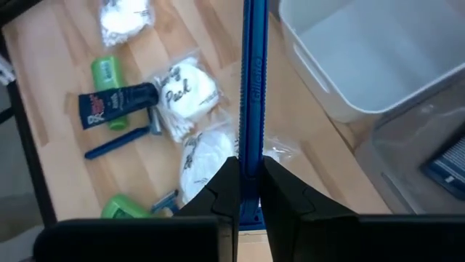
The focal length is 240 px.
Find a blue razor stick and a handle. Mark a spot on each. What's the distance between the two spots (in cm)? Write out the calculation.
Blue razor stick: pixel (254, 31), depth ~ 9.8 cm
Handle: pixel (314, 68), depth ~ 21.6 cm
Offset in the image plane ~ 6.8 cm
Depth offset = 21.6 - 9.8 = 11.8 cm
Straight-line distance = sqrt(offset in the image plane**2 + depth offset**2) = sqrt(6.8**2 + 11.8**2) = 13.6 cm
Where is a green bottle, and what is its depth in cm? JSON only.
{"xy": [107, 75], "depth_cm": 31.0}
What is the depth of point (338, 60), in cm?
27.8
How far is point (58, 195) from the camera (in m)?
0.318
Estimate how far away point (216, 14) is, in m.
0.324
